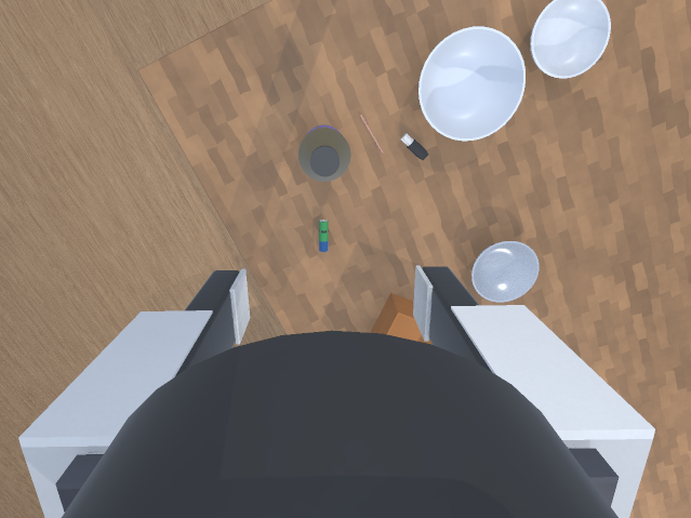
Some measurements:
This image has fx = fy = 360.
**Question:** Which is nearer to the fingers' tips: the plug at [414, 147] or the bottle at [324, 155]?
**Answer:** the bottle

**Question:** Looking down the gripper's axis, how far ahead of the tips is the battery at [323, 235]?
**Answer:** 41.0cm

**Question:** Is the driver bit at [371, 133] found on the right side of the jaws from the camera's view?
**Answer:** yes

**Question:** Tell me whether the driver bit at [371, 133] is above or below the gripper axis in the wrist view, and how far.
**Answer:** up 4.2cm

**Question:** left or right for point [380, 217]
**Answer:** right

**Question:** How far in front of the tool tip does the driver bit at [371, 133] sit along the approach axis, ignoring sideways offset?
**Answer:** 41.9cm

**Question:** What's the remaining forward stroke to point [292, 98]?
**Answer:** 42.0cm

